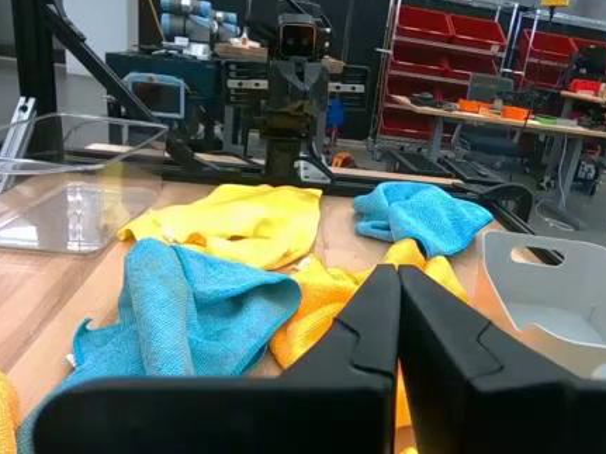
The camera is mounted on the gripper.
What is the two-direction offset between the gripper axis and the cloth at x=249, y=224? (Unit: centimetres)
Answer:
Left by 12.9 cm, down by 14.2 cm
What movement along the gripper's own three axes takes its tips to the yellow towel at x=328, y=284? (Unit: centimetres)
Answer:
Left by 3.5 cm, down by 14.7 cm, forward by 24.8 cm
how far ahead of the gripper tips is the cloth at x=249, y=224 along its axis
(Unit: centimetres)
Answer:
36.7 cm
